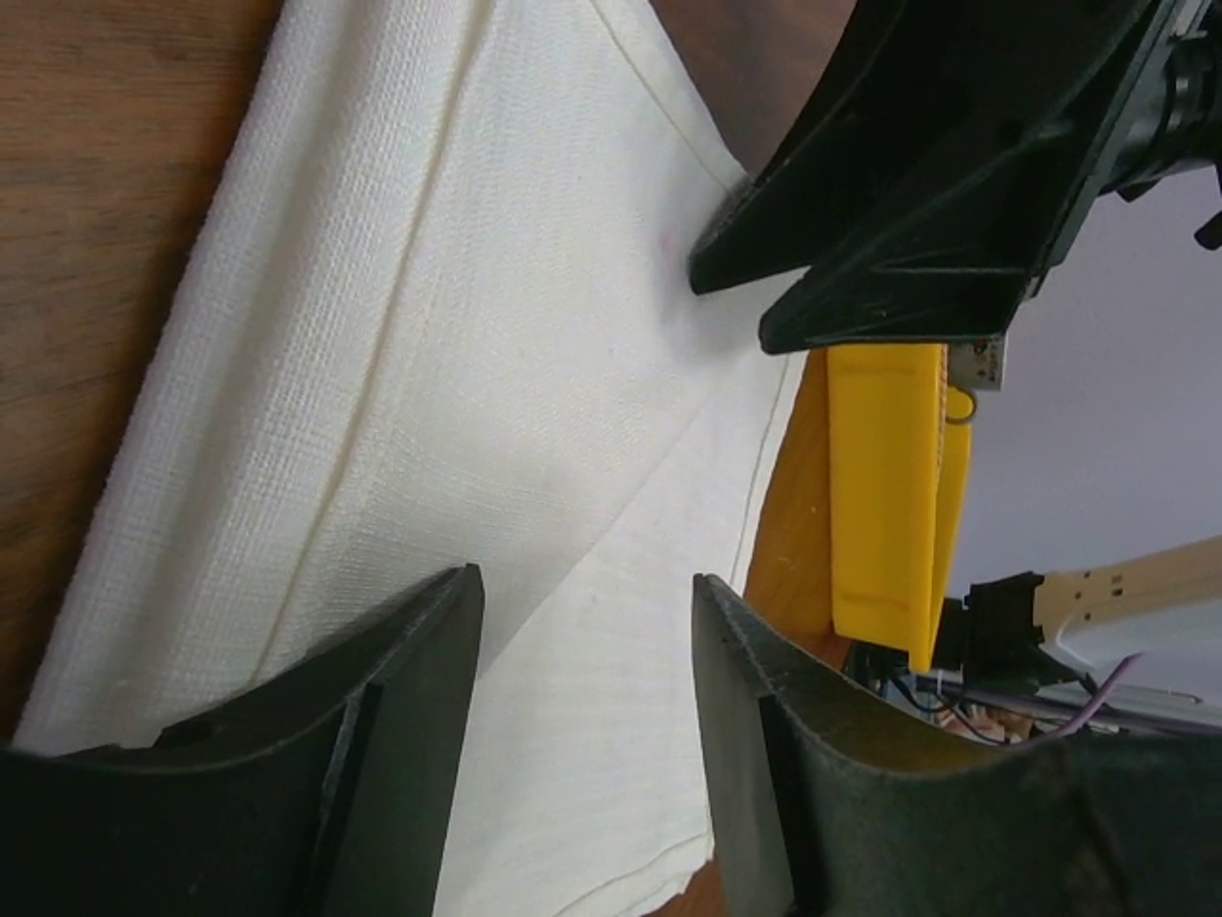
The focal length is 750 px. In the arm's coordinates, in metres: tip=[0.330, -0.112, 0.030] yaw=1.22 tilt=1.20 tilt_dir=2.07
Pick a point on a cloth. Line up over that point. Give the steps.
Cloth: pixel (440, 354)
Where the gripper would land: (488, 574)
Gap right in the picture ~ -0.018 m
Gap up in the picture ~ 0.046 m
Picture right, in the arm's axes = (cos(yaw), sin(yaw)) = (cos(1.22), sin(1.22)) = (0.344, 0.939)
Picture up, in the arm's axes = (-sin(yaw), cos(yaw)) = (-0.939, 0.344)
Move = gap right * picture right + gap up * picture up = -0.018 * (0.344, 0.939) + 0.046 * (-0.939, 0.344) = (-0.049, -0.001) m
New position = tip + move = (0.330, -0.112) + (-0.049, -0.001) = (0.281, -0.113) m
Length of the move = sqrt((-0.049)**2 + (-0.001)**2) = 0.049 m
Lined up to begin with (within 0.02 m)? 0.049 >= 0.02, so no
